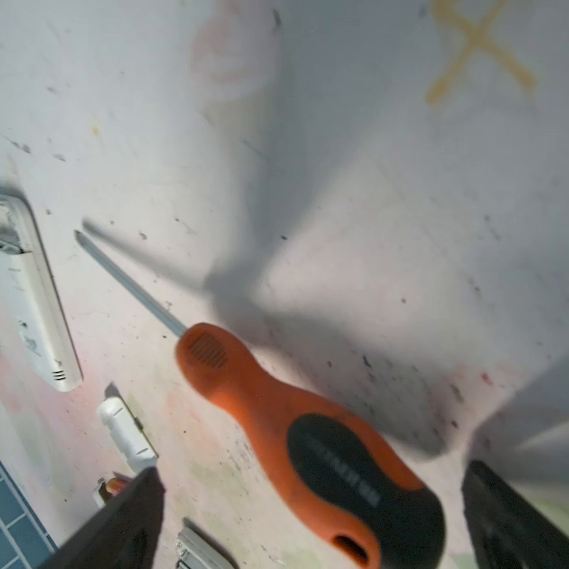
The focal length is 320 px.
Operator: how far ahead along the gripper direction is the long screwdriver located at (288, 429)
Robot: Close to 0.7 centimeters.
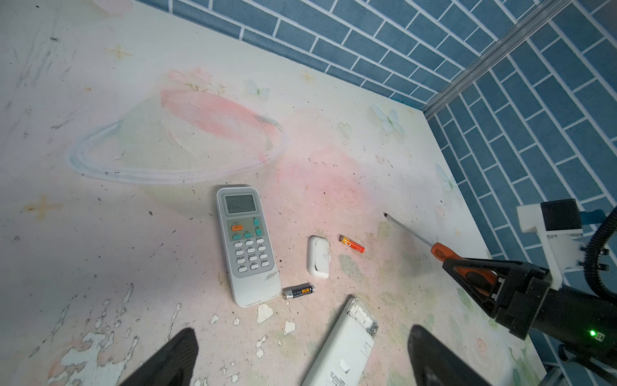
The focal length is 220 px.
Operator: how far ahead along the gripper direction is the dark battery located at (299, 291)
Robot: Close to 14.2 centimeters.
